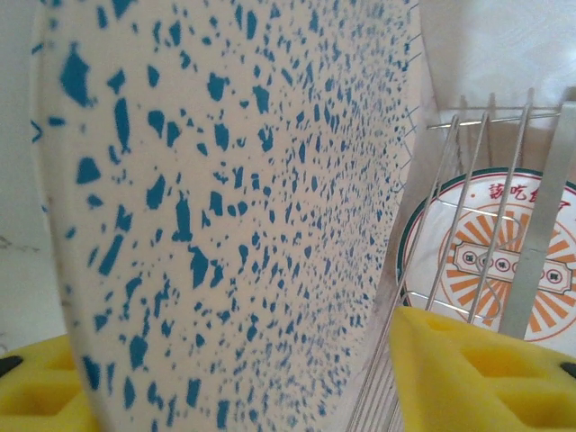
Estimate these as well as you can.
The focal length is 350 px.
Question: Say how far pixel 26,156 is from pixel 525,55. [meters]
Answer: 0.310 m.

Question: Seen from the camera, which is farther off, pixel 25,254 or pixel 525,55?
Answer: Pixel 525,55.

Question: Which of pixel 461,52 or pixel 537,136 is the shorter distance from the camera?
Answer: Pixel 461,52.

